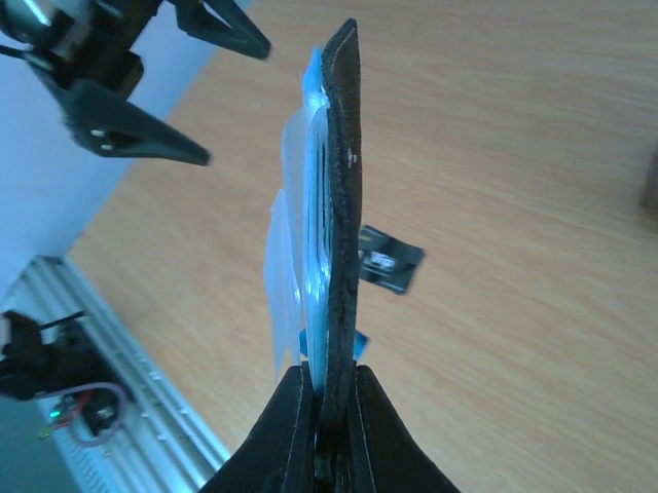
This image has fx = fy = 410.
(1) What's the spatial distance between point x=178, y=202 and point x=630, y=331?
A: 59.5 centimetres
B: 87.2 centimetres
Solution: A
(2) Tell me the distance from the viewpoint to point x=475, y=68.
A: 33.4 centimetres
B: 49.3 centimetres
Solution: B
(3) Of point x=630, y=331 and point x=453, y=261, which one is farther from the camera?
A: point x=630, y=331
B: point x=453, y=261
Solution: B
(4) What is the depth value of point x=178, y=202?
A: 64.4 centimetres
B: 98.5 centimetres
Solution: A
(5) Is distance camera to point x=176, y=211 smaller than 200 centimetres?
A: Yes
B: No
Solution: A
